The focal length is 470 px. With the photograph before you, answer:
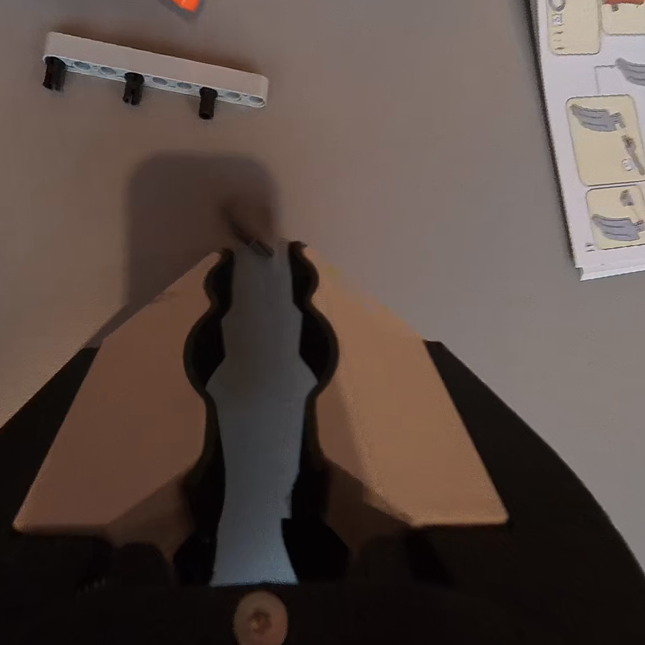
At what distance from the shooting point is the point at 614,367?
19.8 centimetres

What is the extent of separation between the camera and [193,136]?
0.150 meters

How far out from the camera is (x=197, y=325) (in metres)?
0.098

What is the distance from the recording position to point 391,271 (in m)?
0.171

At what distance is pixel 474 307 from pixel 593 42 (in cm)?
12.1

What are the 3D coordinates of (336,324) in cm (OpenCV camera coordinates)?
(0.2, 0.0, 10.2)

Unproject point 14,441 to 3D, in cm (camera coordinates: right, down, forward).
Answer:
(-5.0, 1.9, 7.1)

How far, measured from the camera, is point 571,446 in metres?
0.190

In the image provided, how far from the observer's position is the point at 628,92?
20.4 cm

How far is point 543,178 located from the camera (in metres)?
0.192

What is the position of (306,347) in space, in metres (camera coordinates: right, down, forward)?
(-0.004, 0.005, 0.109)

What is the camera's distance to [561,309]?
0.629 feet

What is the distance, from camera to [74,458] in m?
0.070
